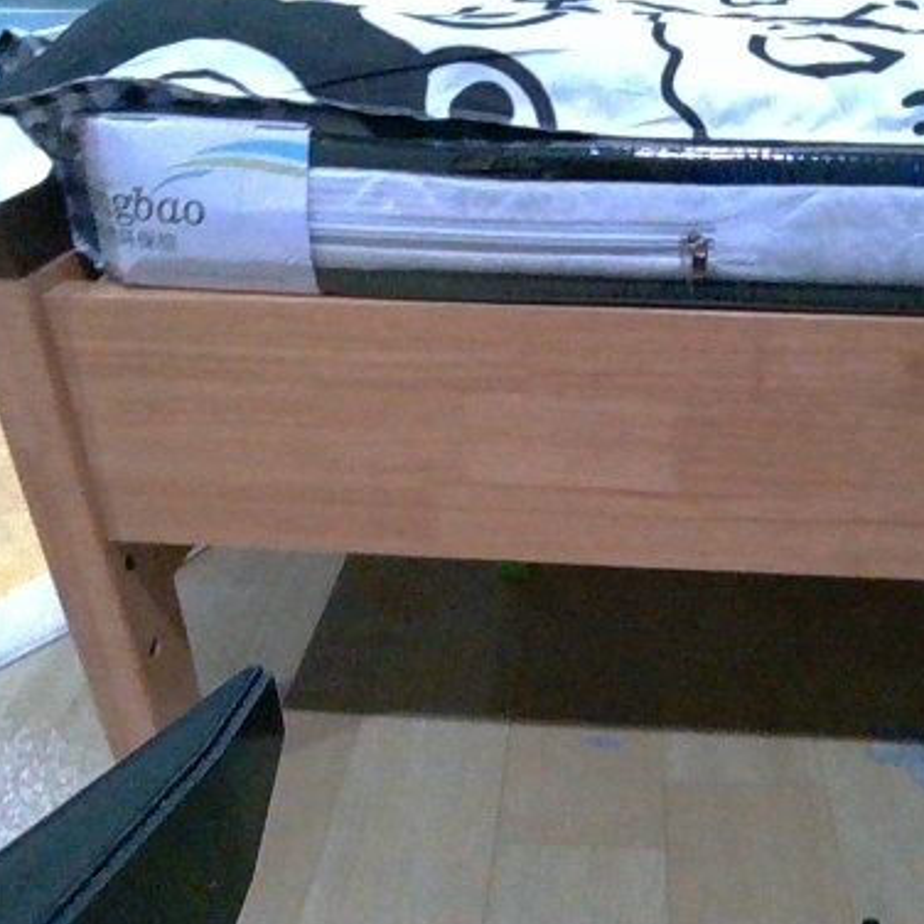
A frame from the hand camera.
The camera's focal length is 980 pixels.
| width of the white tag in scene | 4.5 inches |
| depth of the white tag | 19.4 inches |
